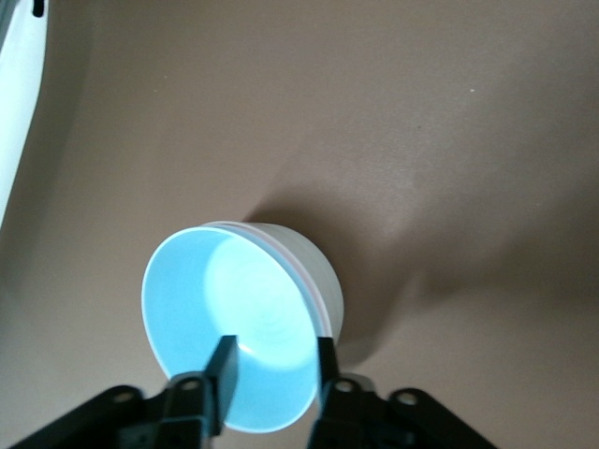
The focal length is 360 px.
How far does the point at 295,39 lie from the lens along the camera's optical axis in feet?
0.703

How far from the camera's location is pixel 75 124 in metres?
0.324

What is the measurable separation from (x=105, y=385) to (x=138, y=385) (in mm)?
57

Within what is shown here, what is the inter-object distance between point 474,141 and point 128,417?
18.5 cm

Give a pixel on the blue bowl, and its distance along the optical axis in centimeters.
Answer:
(235, 317), 25.1 centimeters

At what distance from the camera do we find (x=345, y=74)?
0.204 m

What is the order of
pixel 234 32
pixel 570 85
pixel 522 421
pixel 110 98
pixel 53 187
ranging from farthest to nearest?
pixel 53 187, pixel 110 98, pixel 234 32, pixel 522 421, pixel 570 85

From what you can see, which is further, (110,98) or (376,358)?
(110,98)

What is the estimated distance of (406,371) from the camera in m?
0.223

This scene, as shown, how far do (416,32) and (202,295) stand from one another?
0.203 m

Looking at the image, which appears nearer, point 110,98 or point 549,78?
point 549,78

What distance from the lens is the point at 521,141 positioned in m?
0.171

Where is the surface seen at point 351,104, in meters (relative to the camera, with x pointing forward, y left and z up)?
(0.206, -0.028, 0.069)

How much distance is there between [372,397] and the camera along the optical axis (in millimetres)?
119

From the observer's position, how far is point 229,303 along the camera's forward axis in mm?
250

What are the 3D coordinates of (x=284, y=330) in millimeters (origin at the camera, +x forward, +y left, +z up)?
(236, 11, -68)

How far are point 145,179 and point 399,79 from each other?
212 mm

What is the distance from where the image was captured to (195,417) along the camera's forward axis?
0.096m
